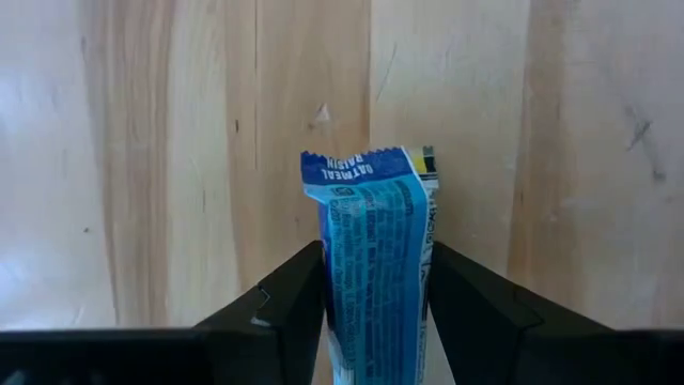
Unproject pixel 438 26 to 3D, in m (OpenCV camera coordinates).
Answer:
(0.026, -0.048, 0.097)

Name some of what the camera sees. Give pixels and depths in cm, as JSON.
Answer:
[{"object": "blue granola bar", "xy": [373, 257], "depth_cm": 8.5}]

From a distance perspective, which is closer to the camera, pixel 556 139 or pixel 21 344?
pixel 21 344

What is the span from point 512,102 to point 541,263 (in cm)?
5.1

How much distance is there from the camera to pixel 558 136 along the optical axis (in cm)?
10.1

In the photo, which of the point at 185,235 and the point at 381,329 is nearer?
the point at 381,329

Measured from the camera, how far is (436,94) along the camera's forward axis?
10.1 cm

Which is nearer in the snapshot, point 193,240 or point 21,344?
point 21,344

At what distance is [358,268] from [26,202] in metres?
0.112

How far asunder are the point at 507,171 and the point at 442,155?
0.066 ft

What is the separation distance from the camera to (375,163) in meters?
0.094

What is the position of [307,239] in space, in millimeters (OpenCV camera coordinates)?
(-12, 14, 111)

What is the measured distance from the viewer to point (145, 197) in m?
0.111

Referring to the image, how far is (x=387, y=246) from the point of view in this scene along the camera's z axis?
0.278 ft

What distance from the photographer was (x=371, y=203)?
8.2 cm

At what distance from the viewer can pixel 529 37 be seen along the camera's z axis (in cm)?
9.7

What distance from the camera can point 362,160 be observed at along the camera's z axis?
96mm
